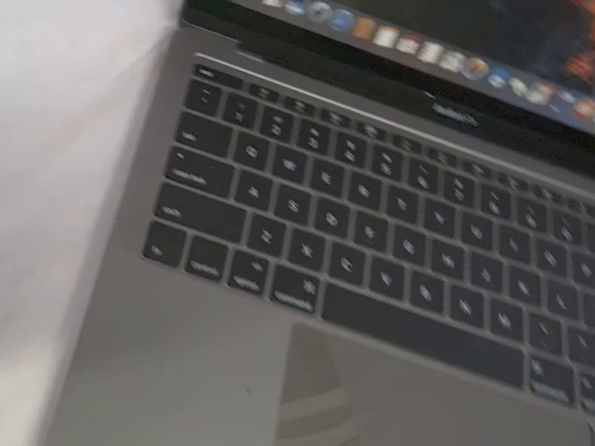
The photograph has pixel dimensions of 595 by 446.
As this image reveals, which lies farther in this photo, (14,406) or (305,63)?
(305,63)

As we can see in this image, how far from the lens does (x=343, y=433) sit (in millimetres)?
224

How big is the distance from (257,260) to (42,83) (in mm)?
129

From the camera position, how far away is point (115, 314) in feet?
0.64

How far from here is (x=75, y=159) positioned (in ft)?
0.72

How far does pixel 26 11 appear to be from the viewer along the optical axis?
0.23m

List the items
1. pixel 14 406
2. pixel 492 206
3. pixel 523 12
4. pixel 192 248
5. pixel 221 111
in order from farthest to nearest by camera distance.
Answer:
pixel 492 206
pixel 523 12
pixel 221 111
pixel 192 248
pixel 14 406

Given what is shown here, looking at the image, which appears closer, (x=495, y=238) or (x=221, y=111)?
(x=221, y=111)

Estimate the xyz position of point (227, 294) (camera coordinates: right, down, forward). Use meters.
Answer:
(-0.031, 0.028, 0.220)

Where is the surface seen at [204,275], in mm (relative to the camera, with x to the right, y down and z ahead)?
(-40, 21, 218)

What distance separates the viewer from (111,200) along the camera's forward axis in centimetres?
21.9

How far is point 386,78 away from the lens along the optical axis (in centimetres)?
28.9

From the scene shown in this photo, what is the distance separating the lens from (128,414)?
0.614 feet

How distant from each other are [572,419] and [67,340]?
21.9 cm

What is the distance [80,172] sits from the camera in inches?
8.55

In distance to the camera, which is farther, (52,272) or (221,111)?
(221,111)

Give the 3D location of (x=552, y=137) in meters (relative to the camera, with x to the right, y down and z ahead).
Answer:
(0.120, -0.041, 0.320)

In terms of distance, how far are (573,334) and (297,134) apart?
150 mm

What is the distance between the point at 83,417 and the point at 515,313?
20.0cm

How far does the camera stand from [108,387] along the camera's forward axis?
18.7cm

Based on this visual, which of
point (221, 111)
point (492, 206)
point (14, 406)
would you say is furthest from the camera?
point (492, 206)

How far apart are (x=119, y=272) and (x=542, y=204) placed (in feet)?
0.71

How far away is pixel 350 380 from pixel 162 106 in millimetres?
139
